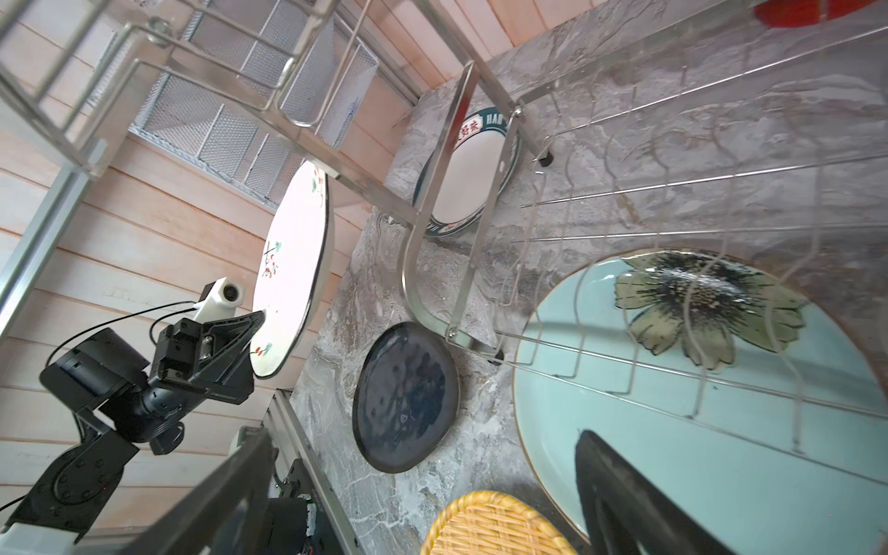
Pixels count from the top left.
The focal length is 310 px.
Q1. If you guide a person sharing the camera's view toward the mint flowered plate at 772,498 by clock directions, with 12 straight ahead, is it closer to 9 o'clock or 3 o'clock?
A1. 3 o'clock

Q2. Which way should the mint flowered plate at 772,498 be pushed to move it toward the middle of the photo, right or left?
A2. left

